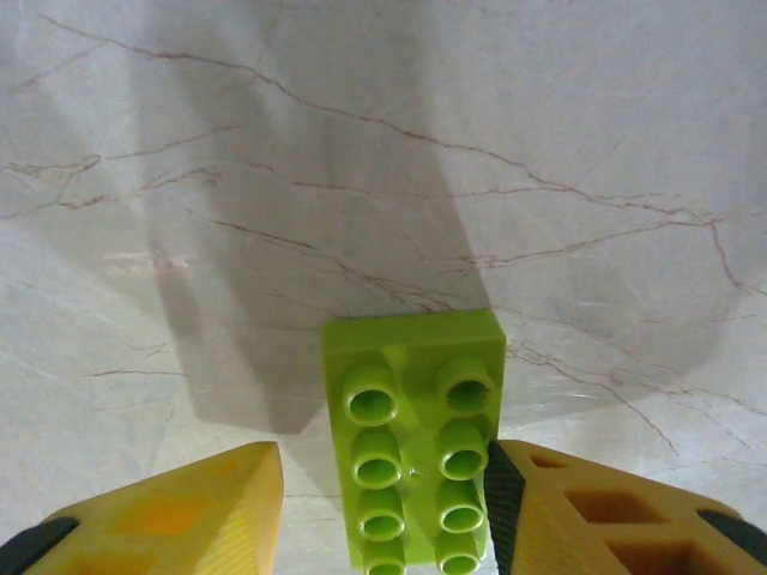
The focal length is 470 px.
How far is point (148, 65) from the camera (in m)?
0.065
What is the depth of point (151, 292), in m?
0.083
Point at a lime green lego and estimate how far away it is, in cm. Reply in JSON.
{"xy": [414, 382], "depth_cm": 8.1}
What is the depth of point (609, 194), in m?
0.077
